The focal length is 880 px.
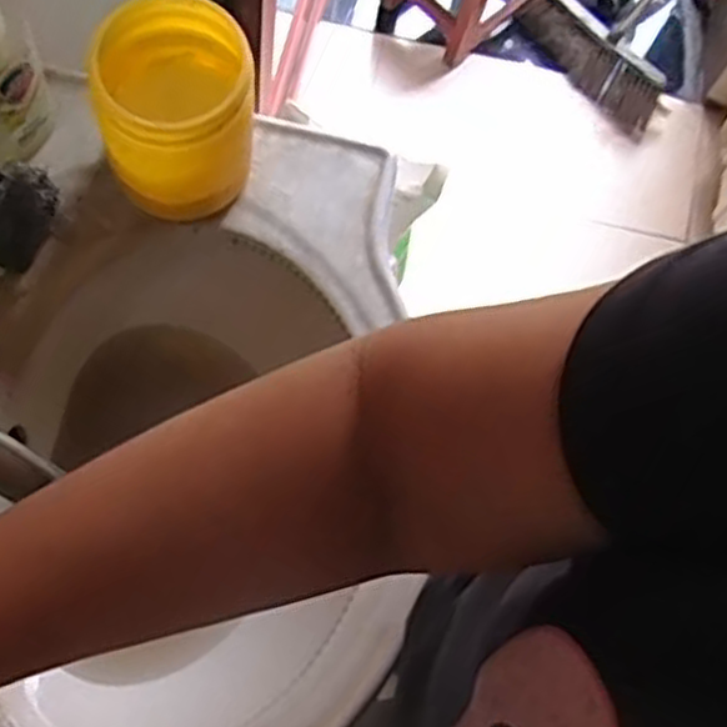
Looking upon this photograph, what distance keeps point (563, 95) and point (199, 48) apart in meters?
1.184

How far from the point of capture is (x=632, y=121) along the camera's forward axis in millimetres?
1717

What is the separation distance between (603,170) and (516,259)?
211mm

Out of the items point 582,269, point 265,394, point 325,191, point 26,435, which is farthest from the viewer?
point 582,269

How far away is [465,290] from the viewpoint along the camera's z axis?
1694mm

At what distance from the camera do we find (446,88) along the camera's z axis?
5.566 feet

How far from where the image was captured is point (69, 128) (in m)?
0.680

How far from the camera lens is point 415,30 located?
174.7 centimetres

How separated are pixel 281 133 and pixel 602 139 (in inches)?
43.69

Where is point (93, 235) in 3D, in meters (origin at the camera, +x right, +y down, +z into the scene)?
(-0.208, -0.098, 0.667)

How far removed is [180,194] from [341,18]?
1229mm

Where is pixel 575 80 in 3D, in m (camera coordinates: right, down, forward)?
(0.375, -0.510, 1.711)

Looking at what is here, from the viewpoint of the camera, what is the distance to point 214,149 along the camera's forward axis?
0.607m

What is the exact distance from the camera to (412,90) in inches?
66.71

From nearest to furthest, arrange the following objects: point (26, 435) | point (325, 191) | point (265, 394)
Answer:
point (265, 394) → point (26, 435) → point (325, 191)

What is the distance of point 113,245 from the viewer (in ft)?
2.178

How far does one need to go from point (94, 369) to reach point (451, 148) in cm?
102.3

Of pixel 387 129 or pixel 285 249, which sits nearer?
pixel 285 249

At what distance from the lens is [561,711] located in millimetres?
214

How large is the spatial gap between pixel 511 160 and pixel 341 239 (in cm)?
107.9

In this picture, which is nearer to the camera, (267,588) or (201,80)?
(267,588)

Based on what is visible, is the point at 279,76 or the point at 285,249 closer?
the point at 285,249

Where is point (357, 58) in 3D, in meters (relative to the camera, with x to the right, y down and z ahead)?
(-0.017, -0.553, 1.669)
